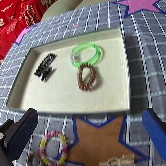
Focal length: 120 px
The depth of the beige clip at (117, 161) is six inches.
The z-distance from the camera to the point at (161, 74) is eight inches.
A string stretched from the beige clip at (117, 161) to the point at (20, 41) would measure twenty-five inches.
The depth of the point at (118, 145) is seven inches.
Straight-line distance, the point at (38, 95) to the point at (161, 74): eleven inches.
